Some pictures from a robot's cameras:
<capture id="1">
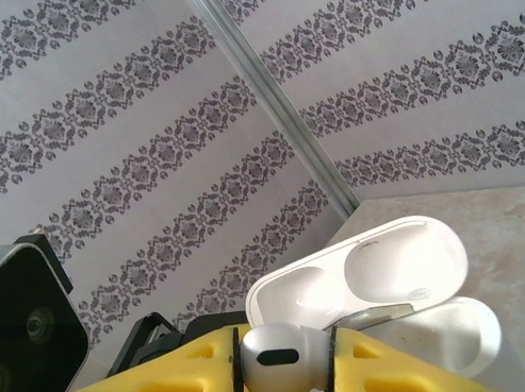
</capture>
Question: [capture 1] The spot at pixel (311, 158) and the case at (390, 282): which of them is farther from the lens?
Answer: Checking the spot at pixel (311, 158) against the case at (390, 282), the farther from the camera turns out to be the spot at pixel (311, 158).

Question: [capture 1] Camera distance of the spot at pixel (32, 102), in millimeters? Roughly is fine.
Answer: The spot at pixel (32, 102) has a depth from the camera of 663 mm.

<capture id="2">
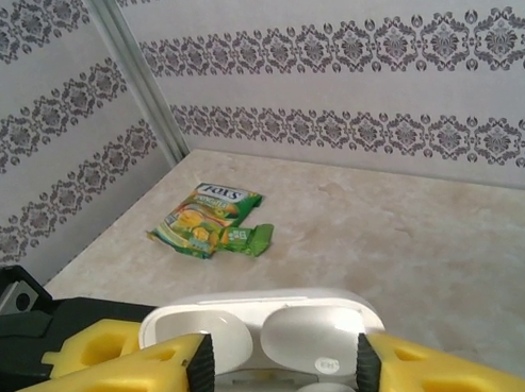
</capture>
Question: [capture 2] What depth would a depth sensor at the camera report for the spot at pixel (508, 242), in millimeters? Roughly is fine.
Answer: The camera is separated from the spot at pixel (508, 242) by 480 mm.

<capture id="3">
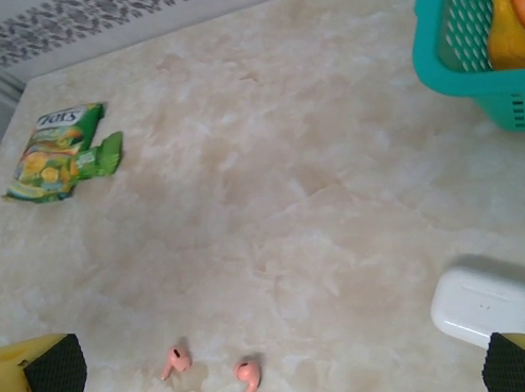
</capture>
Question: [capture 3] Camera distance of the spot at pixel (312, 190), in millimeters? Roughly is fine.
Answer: Seen from the camera, the spot at pixel (312, 190) lies at a depth of 365 mm.

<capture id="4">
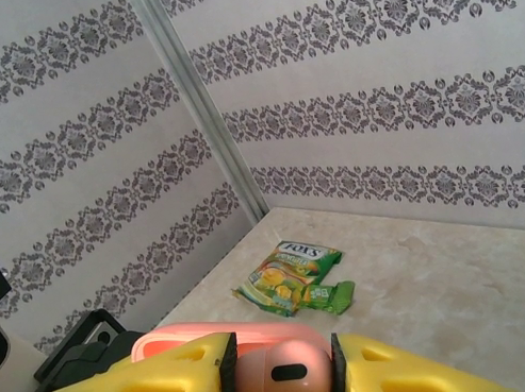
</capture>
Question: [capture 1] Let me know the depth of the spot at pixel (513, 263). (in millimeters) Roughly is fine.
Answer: Looking through the camera, the spot at pixel (513, 263) is about 493 mm away.

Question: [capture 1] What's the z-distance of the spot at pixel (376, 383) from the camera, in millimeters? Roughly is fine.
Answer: The z-distance from the camera to the spot at pixel (376, 383) is 68 mm.

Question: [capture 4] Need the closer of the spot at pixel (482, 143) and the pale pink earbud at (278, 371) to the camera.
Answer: Between the pale pink earbud at (278, 371) and the spot at pixel (482, 143), the nearer to the camera turns out to be the pale pink earbud at (278, 371).

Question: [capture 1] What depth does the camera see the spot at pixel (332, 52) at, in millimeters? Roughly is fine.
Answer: Looking through the camera, the spot at pixel (332, 52) is about 690 mm away.

